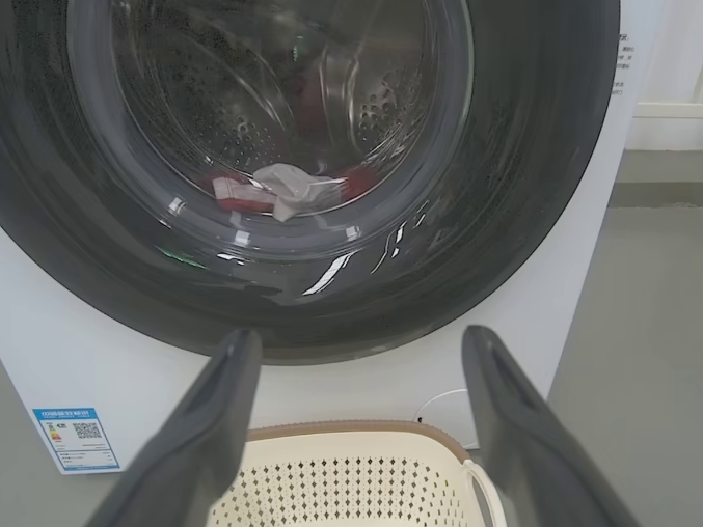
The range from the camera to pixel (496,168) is 0.402 m.
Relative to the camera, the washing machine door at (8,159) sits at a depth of 0.390 m.
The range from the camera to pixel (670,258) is 1.124 m.
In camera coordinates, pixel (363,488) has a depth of 0.564 m.
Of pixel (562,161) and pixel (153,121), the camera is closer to pixel (562,161).
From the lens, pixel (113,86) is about 0.432 m away.
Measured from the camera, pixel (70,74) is 0.398 m away.
